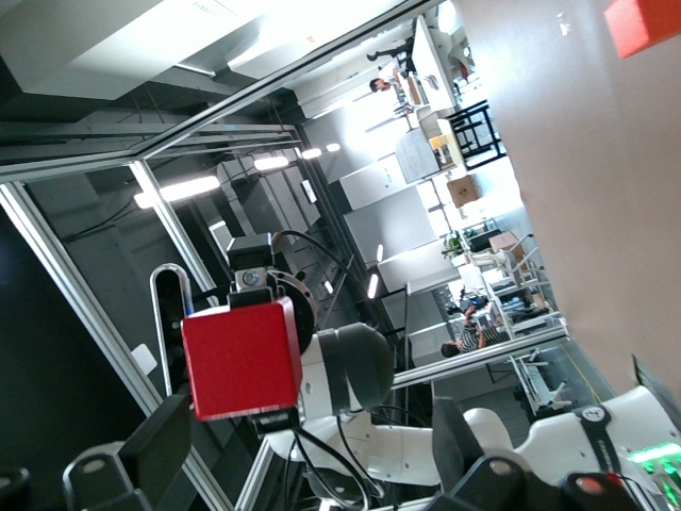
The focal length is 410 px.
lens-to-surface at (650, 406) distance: 75.7 centimetres
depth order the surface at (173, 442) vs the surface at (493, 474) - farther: the surface at (173, 442)
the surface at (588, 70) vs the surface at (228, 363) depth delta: 33.2 centimetres
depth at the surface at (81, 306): 105.1 centimetres
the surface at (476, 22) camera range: 104.4 centimetres
